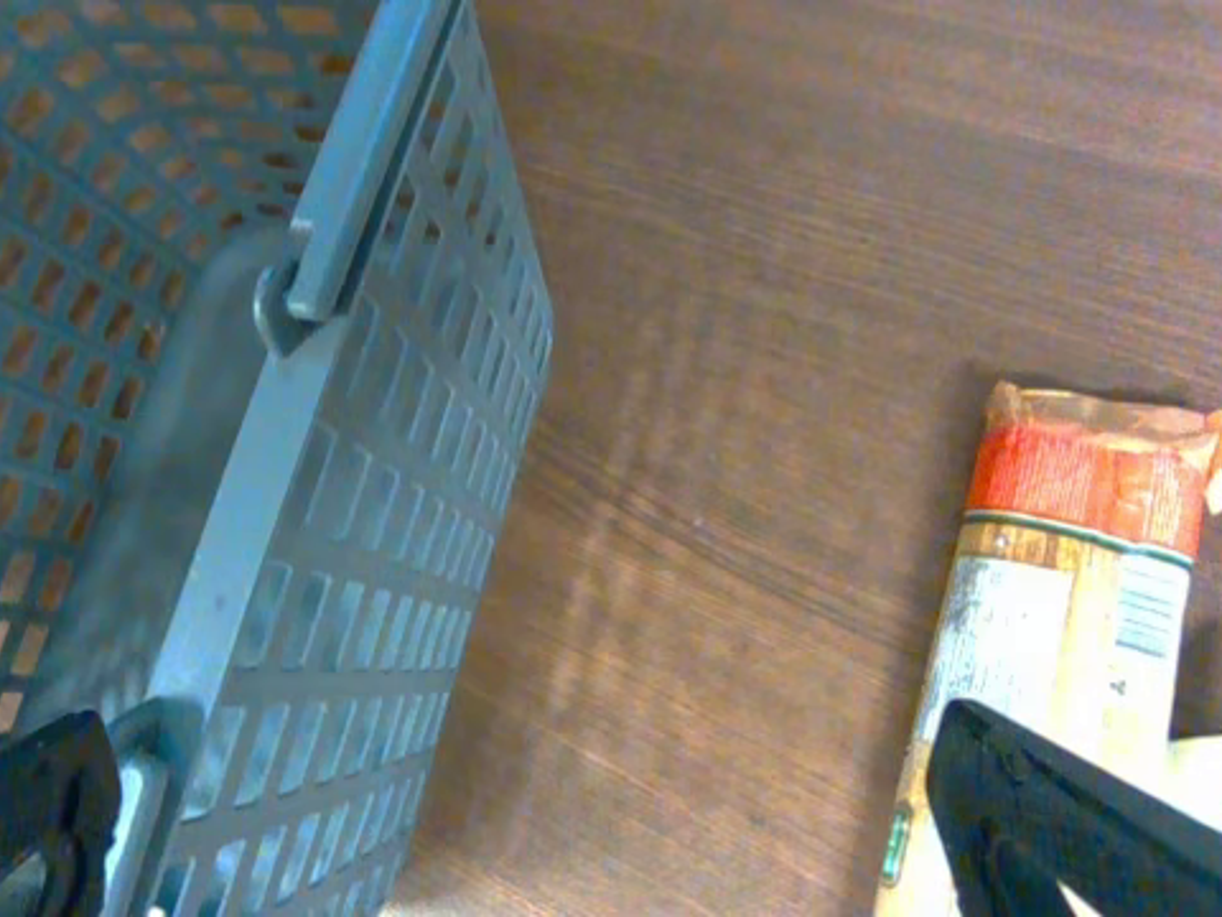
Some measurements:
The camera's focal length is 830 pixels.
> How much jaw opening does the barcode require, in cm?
2.6 cm
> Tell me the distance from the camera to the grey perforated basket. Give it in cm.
45.6 cm
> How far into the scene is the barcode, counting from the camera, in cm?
32.9 cm
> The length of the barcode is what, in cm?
3.7 cm
